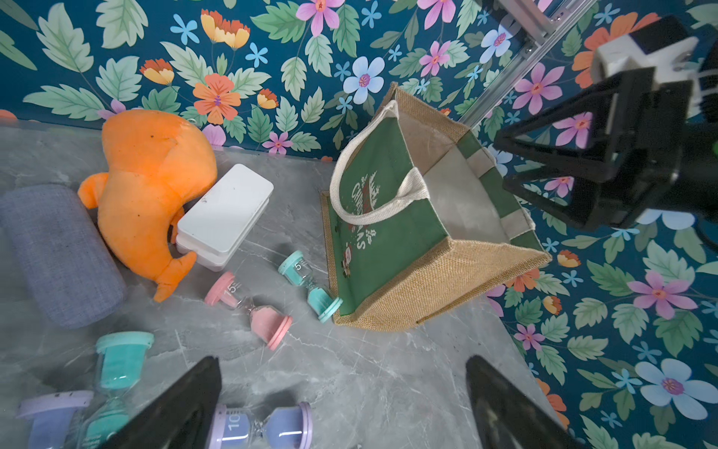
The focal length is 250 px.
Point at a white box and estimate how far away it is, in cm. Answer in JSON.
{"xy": [213, 228], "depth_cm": 31.5}
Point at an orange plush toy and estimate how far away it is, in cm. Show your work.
Position in the image: (158, 150)
Endpoints: (127, 266), (165, 112)
Apparent size = √((165 − 127)² + (266 − 112)²) = 159 px
True size ≈ 17.9 cm
Depth = focal length × true size ÷ apparent size = 250 × 17.9 ÷ 159 = 28.1 cm
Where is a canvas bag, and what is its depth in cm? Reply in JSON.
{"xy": [430, 236], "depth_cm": 25.1}
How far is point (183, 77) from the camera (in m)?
0.367
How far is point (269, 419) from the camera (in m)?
0.271
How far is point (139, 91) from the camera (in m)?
0.359
